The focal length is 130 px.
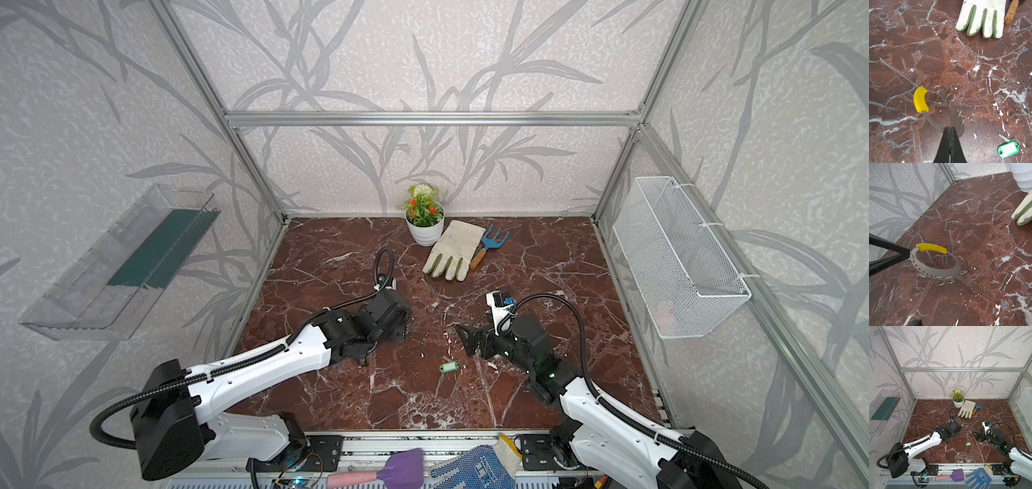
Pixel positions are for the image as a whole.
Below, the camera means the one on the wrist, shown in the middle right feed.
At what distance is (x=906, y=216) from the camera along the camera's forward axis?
777 millimetres

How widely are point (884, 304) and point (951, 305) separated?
24.0 cm

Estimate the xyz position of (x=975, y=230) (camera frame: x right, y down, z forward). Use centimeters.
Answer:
(7.8, -3.9, 40.6)

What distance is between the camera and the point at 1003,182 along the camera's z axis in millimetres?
494

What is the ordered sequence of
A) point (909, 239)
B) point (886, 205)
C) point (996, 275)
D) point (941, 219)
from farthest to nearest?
1. point (886, 205)
2. point (909, 239)
3. point (941, 219)
4. point (996, 275)

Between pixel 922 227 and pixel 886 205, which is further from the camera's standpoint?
pixel 886 205

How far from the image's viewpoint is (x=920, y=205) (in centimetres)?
80.5

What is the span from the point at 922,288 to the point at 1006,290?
9.18 inches

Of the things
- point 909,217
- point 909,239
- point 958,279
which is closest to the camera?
point 958,279

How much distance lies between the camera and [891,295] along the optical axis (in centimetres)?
44.8

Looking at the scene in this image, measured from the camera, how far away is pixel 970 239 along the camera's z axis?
395 millimetres

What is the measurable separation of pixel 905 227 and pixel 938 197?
9.82 inches

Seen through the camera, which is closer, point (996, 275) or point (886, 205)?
point (996, 275)

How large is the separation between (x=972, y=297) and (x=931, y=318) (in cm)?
10.3

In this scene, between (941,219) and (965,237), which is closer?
(965,237)

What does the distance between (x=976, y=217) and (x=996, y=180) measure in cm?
21.4

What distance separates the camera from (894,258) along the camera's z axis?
0.238m

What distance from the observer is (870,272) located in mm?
218

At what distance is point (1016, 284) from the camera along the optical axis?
9.04 inches

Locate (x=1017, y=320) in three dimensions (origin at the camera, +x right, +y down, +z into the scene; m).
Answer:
(0.108, 0.117, 0.194)

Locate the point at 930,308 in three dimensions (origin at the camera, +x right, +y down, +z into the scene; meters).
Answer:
(-0.042, 0.138, 0.326)

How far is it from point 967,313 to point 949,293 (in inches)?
2.80

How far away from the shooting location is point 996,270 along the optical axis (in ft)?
0.904
